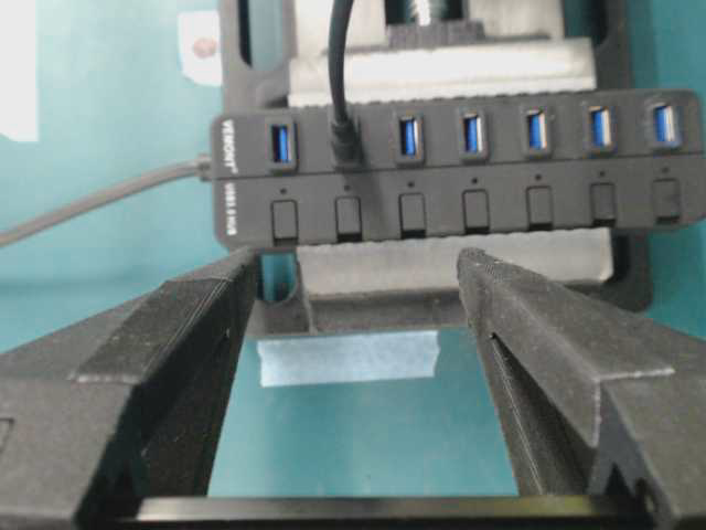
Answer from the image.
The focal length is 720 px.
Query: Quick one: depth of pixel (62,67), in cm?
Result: About 29.6 cm.
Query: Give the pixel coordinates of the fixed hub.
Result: (463,166)
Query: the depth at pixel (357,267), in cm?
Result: Looks like 23.1 cm.
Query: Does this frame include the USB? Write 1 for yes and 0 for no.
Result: 1
